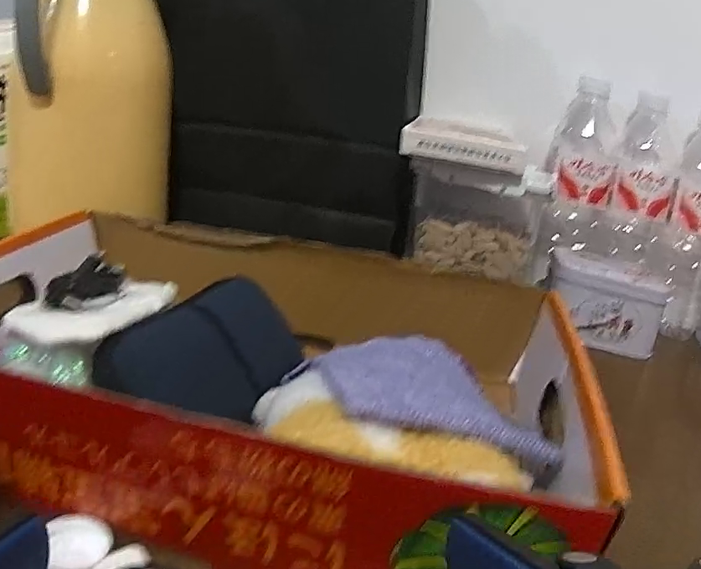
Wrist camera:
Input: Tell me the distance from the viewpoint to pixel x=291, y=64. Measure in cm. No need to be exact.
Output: It's about 52 cm away.
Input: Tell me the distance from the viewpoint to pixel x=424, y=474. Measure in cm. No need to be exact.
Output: About 18 cm.
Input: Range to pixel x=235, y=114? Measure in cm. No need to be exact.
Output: Its depth is about 55 cm.
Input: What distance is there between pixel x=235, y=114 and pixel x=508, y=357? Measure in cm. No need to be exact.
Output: Best guess: 33 cm.
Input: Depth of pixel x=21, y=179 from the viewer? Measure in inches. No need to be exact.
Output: Around 17 in.
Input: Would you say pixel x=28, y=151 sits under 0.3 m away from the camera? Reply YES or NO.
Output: NO
